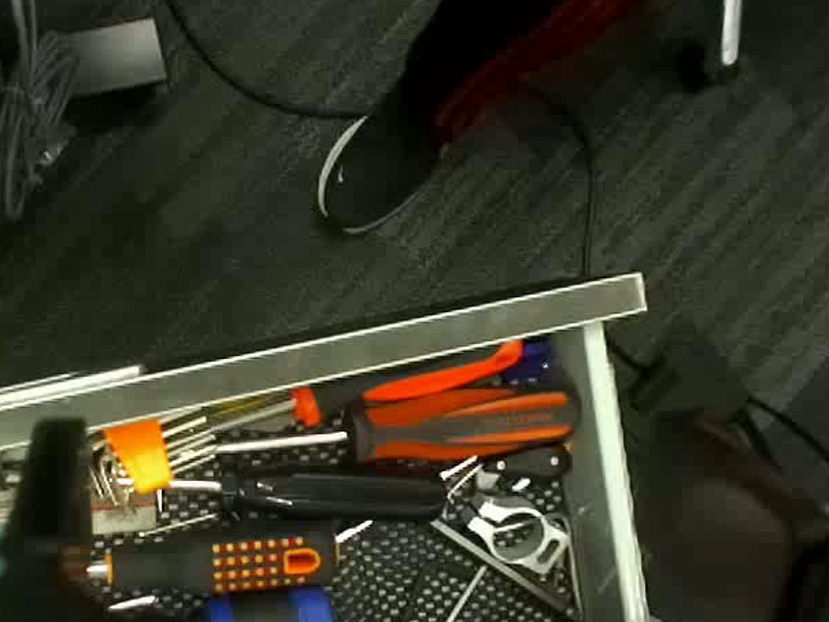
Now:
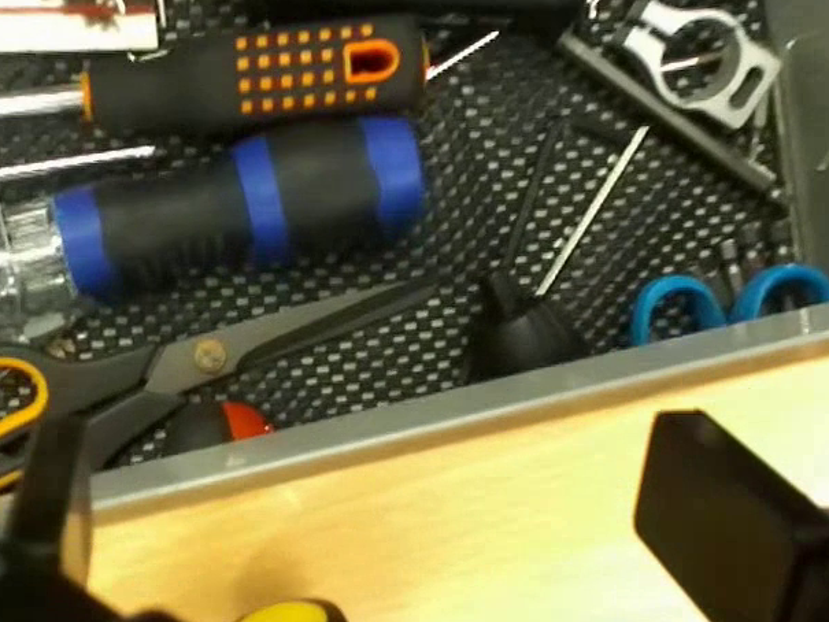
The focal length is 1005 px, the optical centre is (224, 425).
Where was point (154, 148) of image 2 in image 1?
[154, 599]
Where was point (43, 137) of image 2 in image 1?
hidden
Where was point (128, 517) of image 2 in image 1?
out of view
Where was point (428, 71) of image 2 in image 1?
[339, 549]
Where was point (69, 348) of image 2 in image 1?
out of view
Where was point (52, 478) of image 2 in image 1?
on the gripper
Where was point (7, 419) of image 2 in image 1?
out of view
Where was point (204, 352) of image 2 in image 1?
out of view
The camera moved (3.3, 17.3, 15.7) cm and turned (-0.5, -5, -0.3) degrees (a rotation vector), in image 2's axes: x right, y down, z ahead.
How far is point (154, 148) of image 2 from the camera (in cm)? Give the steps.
Match in image 1: (154, 599)
Lens distortion: small
Without the rotation = (154, 599) rotated by (0.5, 5, 0.3) degrees = (241, 589)
Disparity in y = 589 − 148 = 441 px
Pixels from centre = 589 − 425 = 164 px
Depth = (focal length × move down − pixels from centre × move ahead) / disparity = (1005 × 17.3 − 164 × 15.7) / 441 = (17386.5 − 2574.8) / 441 = 14811.7 / 441 = 33.6 cm
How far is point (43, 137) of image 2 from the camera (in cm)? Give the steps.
Match in image 1: hidden, so can't triangulate
Depth ≈ 33.4 cm
